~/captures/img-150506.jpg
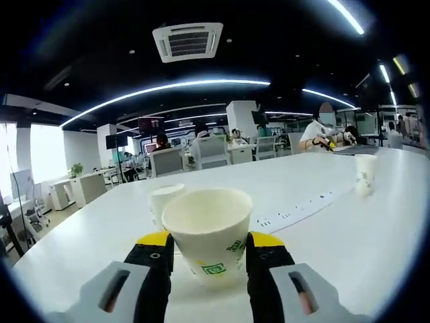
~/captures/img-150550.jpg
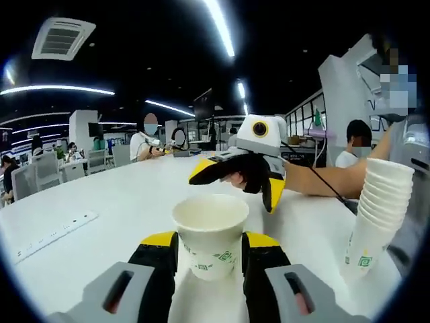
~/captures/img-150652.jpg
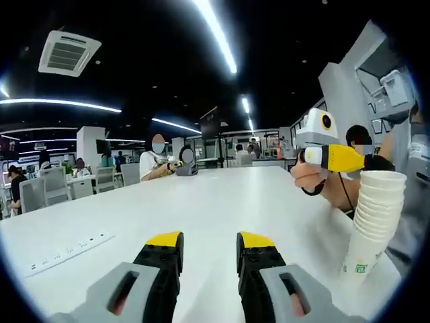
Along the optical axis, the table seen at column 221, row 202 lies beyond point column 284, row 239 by 28.3 centimeters.
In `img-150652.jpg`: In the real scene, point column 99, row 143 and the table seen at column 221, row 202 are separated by 374.3 centimeters, point to point.
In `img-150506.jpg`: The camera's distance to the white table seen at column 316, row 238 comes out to 13.5 centimeters.
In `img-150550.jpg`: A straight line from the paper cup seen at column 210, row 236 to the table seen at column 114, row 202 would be 35.5 centimeters long.
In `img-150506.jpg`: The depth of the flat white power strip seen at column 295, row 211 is 21.6 centimeters.
